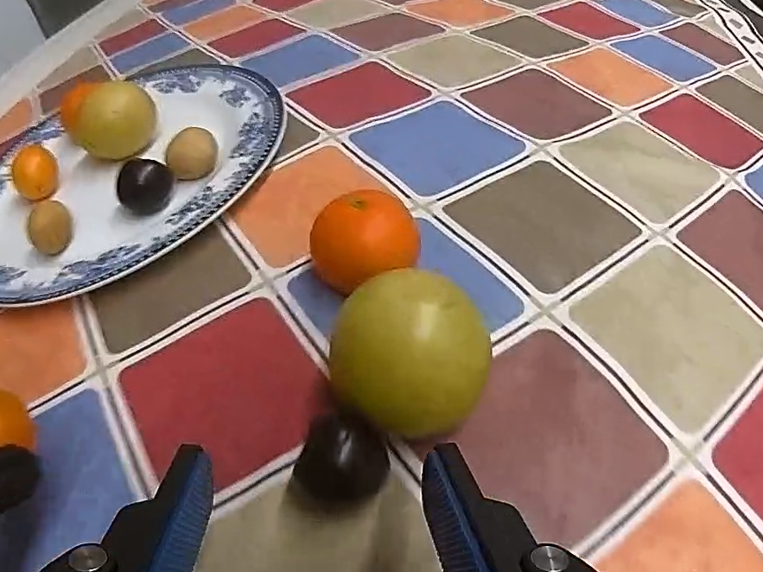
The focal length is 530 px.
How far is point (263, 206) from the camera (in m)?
0.246
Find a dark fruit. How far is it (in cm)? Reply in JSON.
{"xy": [143, 181], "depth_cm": 24.0}
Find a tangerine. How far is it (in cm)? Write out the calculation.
Position in the image: (364, 236)
Edges: (312, 259), (410, 216)
Size in the image = √((410 − 312)² + (259 − 216)²) = 107 px
Actual size ≈ 3.9 cm
Distance from the camera = focal length × actual size ÷ size in the image = 530 × 3.9 ÷ 107 = 19.3 cm
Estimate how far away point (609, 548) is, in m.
0.127
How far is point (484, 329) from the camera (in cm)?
14.4
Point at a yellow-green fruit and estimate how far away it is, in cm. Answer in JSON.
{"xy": [115, 123], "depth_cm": 27.0}
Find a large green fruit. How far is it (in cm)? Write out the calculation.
Position in the image: (412, 345)
Edges: (338, 315), (483, 387)
Size in the image = √((483 − 338)² + (387 − 315)²) = 162 px
Actual size ≈ 4.5 cm
Distance from the camera = focal length × actual size ÷ size in the image = 530 × 4.5 ÷ 162 = 14.7 cm
